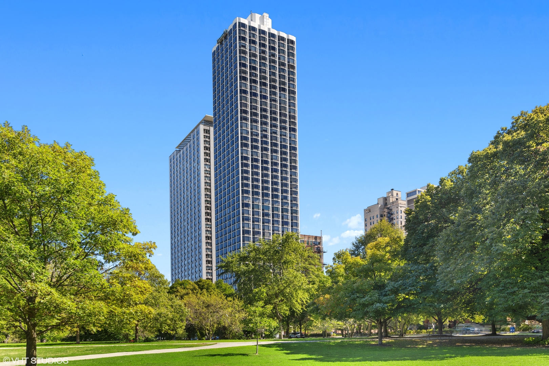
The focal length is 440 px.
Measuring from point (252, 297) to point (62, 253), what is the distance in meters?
35.2

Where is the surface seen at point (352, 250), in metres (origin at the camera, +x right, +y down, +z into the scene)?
(12.54, 10.95, 70.25)

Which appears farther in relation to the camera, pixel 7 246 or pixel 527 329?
pixel 527 329

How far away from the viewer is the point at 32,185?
20.1 metres

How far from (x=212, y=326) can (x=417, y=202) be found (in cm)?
3247

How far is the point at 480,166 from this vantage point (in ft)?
116

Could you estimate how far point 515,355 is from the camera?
2586cm

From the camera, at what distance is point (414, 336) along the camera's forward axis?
57531 millimetres

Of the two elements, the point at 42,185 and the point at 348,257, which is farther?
the point at 348,257

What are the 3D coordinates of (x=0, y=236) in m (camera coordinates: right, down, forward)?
(-12.15, 2.35, 19.34)

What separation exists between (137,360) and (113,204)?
35.6 ft

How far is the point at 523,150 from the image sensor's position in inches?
1235

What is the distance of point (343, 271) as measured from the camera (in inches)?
1785

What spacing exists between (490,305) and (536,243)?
24.8ft

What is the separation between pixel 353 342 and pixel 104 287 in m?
27.7

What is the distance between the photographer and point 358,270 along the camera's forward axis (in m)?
40.5

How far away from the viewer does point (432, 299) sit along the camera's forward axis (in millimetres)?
37531

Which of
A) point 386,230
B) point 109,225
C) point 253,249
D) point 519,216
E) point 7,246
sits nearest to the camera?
point 7,246

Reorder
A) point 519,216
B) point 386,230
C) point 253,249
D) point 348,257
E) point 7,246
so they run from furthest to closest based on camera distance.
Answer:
1. point 386,230
2. point 253,249
3. point 348,257
4. point 519,216
5. point 7,246

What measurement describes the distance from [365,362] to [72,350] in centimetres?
2527

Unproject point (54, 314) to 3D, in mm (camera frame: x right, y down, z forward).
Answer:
(-10338, 6177, 20500)

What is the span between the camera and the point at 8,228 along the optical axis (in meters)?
20.8

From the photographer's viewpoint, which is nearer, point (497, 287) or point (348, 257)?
point (497, 287)
